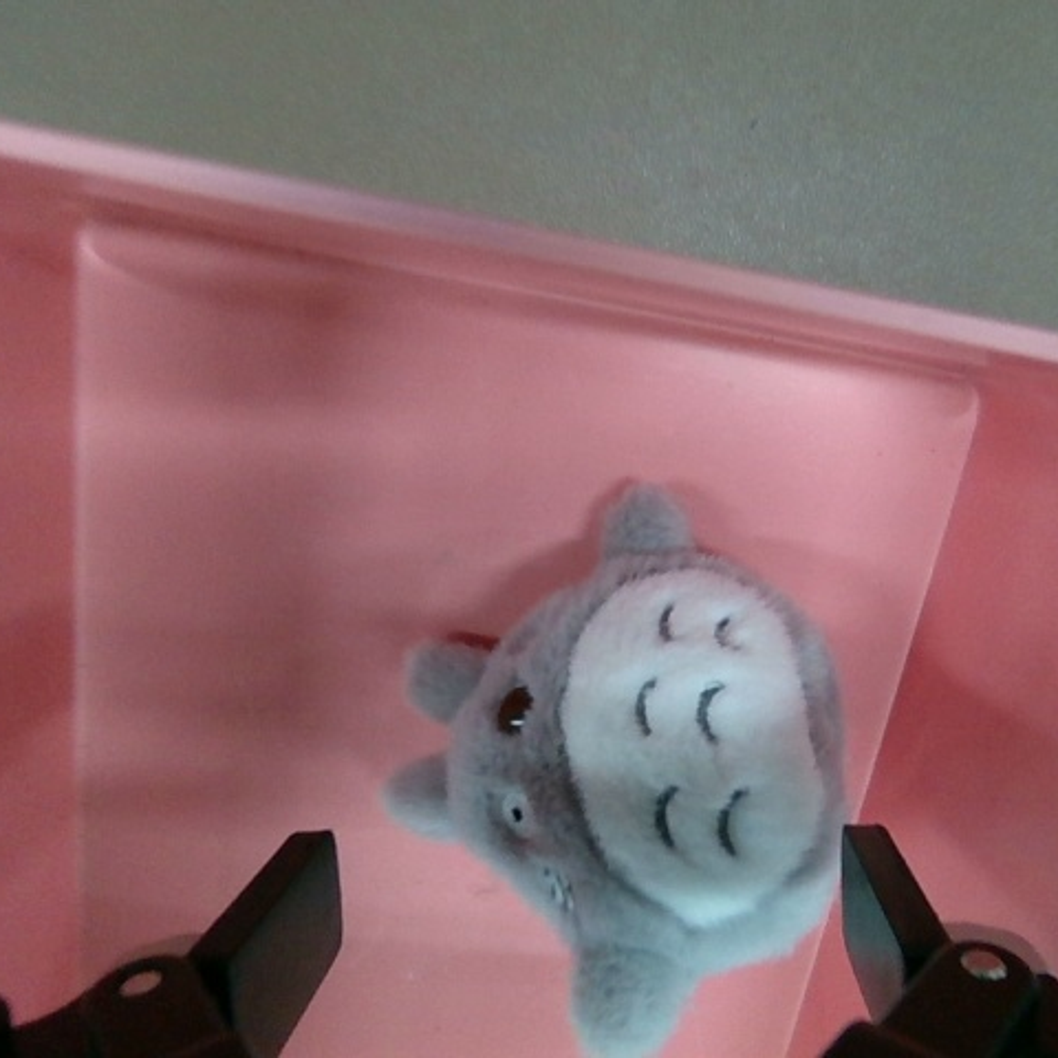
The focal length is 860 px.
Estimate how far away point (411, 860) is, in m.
0.244
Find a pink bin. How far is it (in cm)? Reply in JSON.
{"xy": [272, 430], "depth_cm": 20.6}
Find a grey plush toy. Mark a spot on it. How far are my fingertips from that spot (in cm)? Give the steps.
Where the fingertips would meet: at (590, 843), depth ≈ 16.4 cm
Grey plush toy: at (638, 765), depth ≈ 16.0 cm
Forward = object depth - fingertip depth = 16.0 - 16.4 = -0.4 cm
Right of the fingertips ≈ 0.9 cm
Down from the fingertips ≈ -1.6 cm
Total distance = sqrt(forward^2 + right^2 + down^2) = sqrt((-0.4)^2 + 0.9^2 + (-1.6)^2) = 1.9 cm
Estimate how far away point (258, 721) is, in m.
0.228
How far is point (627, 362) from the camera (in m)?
0.206
